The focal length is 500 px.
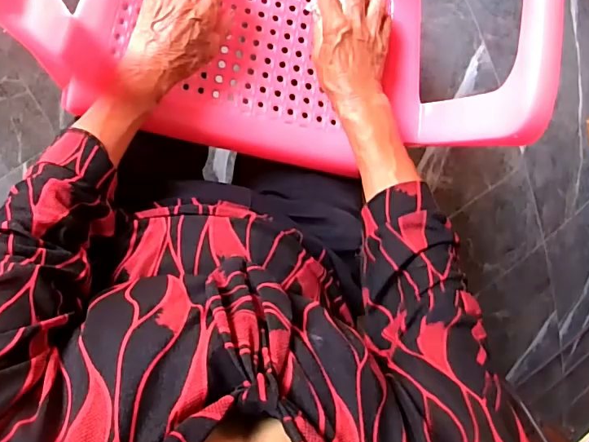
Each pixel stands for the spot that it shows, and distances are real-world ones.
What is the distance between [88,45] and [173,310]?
280 mm

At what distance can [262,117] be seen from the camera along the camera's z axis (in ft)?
1.659

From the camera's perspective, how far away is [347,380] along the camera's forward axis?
0.301 meters

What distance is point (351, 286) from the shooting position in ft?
1.661

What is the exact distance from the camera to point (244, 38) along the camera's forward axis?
499 millimetres

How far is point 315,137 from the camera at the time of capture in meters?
0.524

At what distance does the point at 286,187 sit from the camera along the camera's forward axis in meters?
0.553

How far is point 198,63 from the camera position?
45.4 cm

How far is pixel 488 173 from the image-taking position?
1.072 metres

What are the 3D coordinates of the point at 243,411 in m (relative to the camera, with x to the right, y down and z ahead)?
(-0.023, 0.099, 0.247)

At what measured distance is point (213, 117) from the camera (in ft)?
1.605

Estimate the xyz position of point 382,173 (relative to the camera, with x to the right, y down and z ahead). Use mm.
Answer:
(82, -42, 458)

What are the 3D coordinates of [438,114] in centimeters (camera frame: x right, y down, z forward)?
(15.4, -10.6, 50.6)
